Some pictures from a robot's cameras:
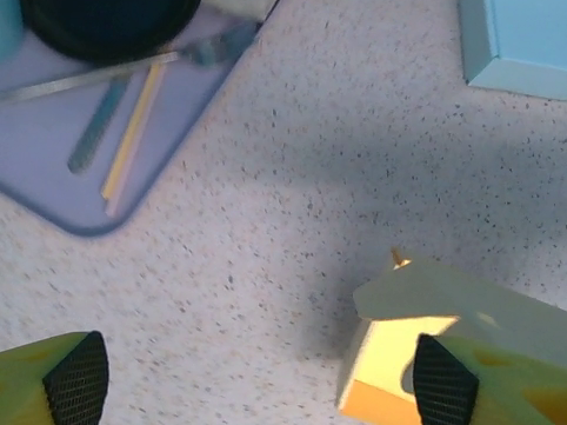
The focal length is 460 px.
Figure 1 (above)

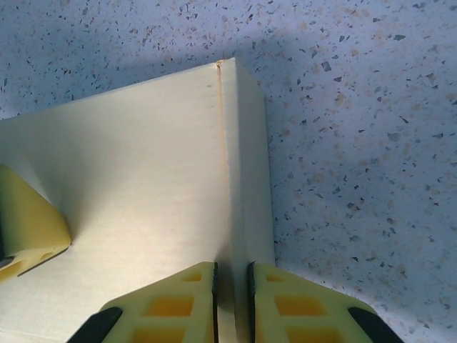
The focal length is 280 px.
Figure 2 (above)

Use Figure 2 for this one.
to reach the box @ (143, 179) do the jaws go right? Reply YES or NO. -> NO
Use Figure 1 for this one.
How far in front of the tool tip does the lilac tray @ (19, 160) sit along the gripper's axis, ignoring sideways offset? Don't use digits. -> twenty-four centimetres
